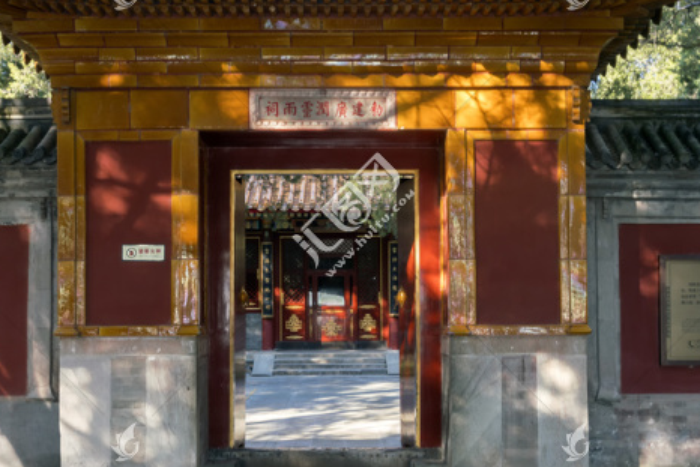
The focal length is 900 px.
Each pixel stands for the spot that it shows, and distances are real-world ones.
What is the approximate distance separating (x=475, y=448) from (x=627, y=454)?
181cm

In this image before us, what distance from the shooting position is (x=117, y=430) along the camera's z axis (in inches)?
265

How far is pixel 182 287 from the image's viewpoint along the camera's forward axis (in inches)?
267

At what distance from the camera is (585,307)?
684 cm

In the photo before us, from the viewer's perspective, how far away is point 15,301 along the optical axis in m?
7.83

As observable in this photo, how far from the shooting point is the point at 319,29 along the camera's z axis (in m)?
6.65

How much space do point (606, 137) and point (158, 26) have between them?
3997 mm

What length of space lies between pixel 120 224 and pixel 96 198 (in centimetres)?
27

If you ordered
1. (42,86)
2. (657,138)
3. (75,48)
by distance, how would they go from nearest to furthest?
(75,48) → (657,138) → (42,86)

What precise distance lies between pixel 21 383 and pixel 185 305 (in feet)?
6.75

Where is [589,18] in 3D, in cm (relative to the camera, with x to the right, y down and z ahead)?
(177, -159, 663)

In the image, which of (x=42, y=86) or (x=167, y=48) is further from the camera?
(x=42, y=86)

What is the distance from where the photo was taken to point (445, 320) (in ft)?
23.2

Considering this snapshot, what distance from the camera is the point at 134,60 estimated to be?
6737 mm

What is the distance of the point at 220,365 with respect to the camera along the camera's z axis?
7.81 meters

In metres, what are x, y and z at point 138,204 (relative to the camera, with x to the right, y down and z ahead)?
(-1.59, -0.22, 6.81)

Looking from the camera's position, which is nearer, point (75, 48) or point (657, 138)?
point (75, 48)

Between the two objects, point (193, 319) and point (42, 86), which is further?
point (42, 86)

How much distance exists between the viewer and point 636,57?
18579 millimetres

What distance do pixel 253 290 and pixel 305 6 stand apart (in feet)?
48.6

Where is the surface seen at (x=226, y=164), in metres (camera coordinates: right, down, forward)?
(-1.06, -0.59, 7.72)

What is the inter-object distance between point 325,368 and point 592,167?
42.6ft

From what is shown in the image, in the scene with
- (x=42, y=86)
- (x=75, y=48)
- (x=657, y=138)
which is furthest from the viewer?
(x=42, y=86)
